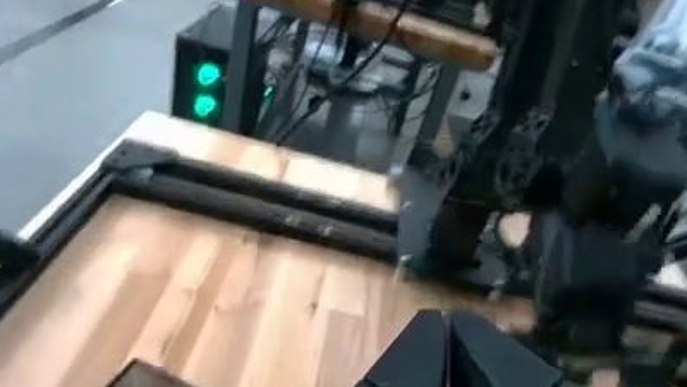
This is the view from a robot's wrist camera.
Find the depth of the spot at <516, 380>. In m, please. approximately 0.069m
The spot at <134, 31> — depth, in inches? approximately 124.8in
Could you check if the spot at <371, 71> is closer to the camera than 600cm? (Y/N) Y
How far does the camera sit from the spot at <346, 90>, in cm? approximately 257.9cm
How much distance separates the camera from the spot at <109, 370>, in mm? approximately 425mm
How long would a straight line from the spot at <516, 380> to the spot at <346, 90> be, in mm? approximately 2556mm
